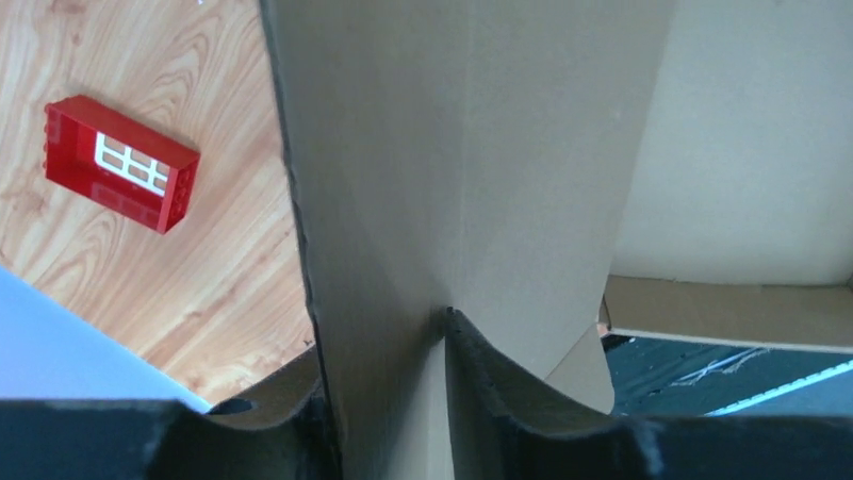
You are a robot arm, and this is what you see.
Operator: Must the cardboard at [449, 144] travel right to line up horizontally with the gripper, which stays where it is?
A) No
B) Yes
Robot: A
Operator: Pick right or left: where is the small red box at [120, 164] relative to the gripper jaws in the photo?
A) right
B) left
Robot: B
Operator: Pick farther or closer: relative to the camera, which way must the cardboard at [449, 144] move to reach the small red box at [120, 164]?
A) farther
B) closer
Robot: A
